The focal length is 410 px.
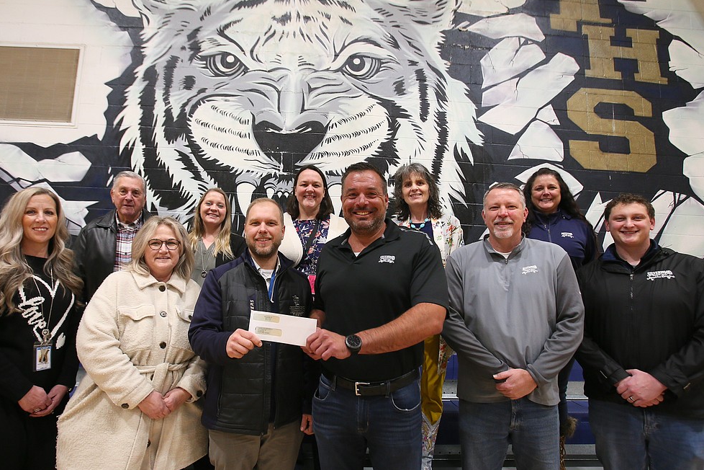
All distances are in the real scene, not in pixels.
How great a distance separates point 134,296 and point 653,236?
447 centimetres

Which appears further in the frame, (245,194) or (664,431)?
(245,194)

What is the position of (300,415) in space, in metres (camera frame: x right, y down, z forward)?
(-0.23, 0.80, 1.79)

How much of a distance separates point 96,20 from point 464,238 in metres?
4.03

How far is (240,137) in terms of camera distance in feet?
12.2

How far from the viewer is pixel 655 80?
169 inches

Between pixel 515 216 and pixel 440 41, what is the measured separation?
9.23ft

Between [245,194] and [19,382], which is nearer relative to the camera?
[19,382]

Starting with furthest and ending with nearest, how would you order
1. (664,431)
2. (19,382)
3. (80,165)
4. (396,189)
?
(80,165)
(396,189)
(664,431)
(19,382)

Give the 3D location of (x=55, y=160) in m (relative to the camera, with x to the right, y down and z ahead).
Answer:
(-2.68, -0.67, 3.54)

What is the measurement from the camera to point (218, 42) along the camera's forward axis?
12.6 ft

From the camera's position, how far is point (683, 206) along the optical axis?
413cm

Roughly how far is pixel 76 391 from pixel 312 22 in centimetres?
362

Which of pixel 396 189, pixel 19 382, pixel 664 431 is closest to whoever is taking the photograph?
pixel 19 382

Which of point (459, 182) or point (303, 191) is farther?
point (459, 182)

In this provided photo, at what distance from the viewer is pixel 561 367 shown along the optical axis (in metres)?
1.79

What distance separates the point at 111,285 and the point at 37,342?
0.37 metres

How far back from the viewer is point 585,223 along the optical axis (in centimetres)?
262

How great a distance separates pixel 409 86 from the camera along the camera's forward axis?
13.1 ft

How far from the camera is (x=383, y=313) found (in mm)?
1626

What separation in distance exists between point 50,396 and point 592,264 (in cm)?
260

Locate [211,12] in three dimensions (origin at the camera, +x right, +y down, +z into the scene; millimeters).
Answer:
(-1353, -2125, 3864)

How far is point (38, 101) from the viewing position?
3.61 metres
